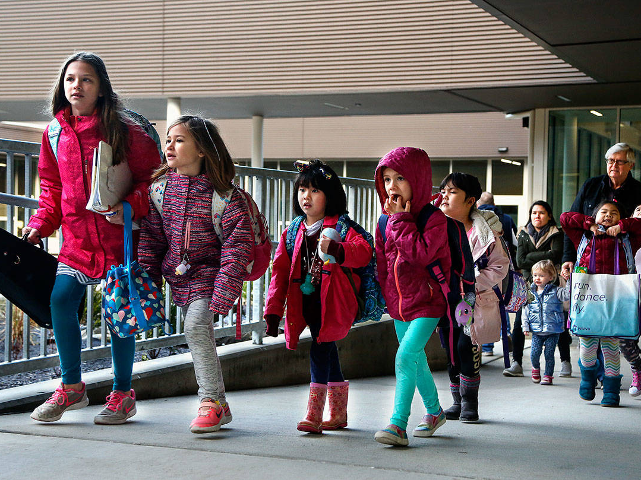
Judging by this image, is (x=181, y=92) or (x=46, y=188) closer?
(x=46, y=188)

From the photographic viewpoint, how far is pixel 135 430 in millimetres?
4473

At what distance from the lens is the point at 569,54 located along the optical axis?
37.4 feet

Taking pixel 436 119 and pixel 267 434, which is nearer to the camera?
pixel 267 434

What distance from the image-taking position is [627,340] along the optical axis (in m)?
6.32

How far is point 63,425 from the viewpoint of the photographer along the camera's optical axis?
4509 millimetres

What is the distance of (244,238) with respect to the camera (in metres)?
4.33

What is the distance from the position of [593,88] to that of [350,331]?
7.93m

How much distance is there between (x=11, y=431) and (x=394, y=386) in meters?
4.30

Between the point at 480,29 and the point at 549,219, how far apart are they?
22.7ft

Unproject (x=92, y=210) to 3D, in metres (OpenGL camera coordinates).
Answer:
(-1.20, 0.16, -4.27)

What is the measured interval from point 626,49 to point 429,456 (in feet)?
27.7

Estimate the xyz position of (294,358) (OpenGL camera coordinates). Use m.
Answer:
(-0.24, -1.12, -7.60)

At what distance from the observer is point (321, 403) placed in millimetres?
4680

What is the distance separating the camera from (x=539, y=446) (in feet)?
15.0

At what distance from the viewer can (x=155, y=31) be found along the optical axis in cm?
1801

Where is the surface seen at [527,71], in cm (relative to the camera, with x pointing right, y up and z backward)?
(365, 298, -1422)

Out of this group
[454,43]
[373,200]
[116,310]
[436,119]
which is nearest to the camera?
[116,310]

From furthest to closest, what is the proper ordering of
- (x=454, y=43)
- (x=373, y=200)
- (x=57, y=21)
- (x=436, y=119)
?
(x=436, y=119) → (x=57, y=21) → (x=454, y=43) → (x=373, y=200)

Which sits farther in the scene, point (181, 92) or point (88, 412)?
point (181, 92)

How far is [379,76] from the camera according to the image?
15792 millimetres

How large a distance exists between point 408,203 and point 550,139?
12.5 meters

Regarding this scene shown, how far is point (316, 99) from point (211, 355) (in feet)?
44.9
